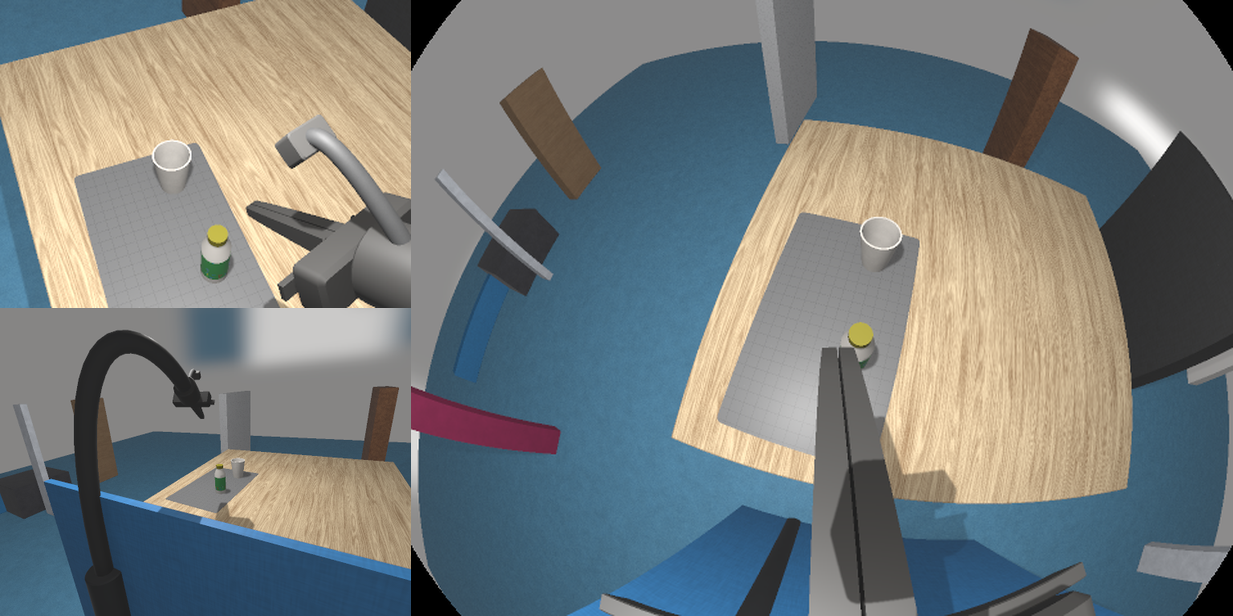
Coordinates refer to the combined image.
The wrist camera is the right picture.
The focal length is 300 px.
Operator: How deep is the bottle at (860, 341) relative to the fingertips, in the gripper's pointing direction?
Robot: 170 millimeters
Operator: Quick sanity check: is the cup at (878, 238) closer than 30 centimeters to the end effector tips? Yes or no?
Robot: No
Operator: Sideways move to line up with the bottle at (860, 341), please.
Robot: Right: 42 millimeters
